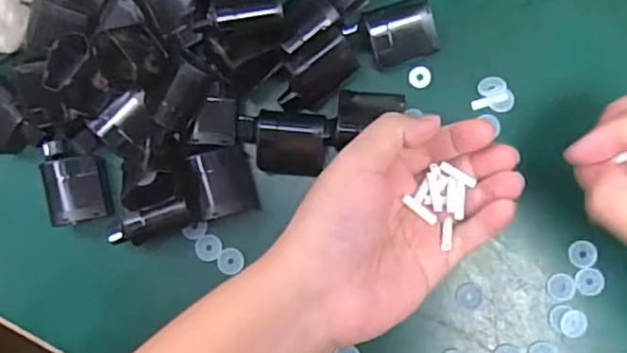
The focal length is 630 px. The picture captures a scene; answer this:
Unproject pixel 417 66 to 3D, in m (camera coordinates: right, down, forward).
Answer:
(0.068, -0.071, 0.406)

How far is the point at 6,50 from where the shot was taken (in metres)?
0.41

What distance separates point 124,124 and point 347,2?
0.16 meters

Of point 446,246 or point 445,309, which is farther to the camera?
point 445,309

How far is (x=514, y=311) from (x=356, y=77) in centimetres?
17.8

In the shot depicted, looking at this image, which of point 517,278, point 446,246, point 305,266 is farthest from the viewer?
point 517,278

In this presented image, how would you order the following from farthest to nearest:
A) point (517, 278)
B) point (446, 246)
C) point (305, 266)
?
1. point (517, 278)
2. point (446, 246)
3. point (305, 266)

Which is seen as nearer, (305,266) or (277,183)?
(305,266)

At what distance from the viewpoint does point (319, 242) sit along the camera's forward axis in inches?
11.83

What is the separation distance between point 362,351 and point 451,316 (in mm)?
61

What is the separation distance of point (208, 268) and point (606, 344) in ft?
0.83

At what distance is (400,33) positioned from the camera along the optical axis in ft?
1.28

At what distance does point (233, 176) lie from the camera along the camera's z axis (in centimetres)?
40.9

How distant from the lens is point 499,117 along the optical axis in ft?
1.31

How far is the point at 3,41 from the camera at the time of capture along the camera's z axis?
405 millimetres

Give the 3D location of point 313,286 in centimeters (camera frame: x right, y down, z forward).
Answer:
(0.0, 5.3, 30.0)

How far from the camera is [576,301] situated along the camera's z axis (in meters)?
0.39

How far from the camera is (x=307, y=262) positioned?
30.0 cm

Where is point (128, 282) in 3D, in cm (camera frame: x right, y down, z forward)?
(-12.0, 6.9, 40.8)

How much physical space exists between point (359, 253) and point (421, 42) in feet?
0.52

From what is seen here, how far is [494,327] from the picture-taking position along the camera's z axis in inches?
15.40

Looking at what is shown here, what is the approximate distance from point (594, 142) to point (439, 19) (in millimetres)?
154

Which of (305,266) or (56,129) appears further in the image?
(56,129)
